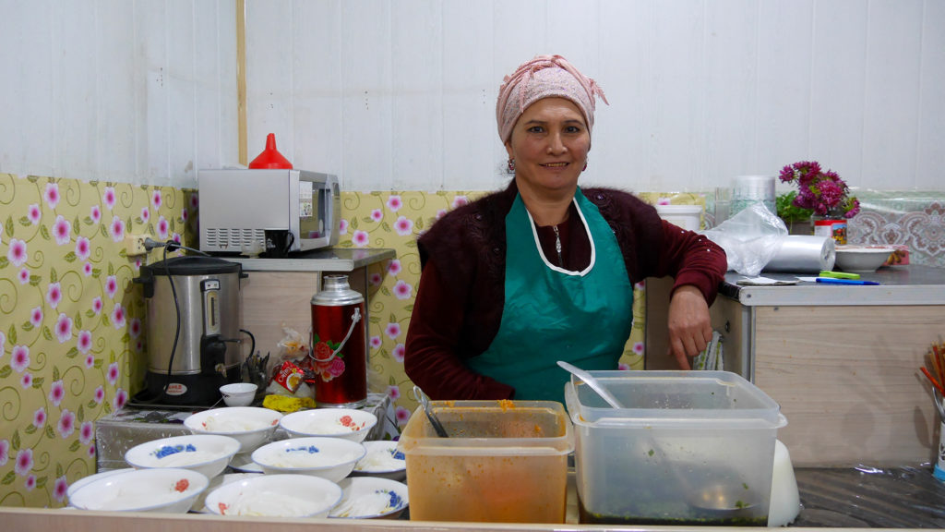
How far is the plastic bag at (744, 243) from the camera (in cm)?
181.0
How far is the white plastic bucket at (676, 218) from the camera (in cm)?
242.2
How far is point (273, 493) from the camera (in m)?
0.860
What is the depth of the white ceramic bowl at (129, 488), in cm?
87.9
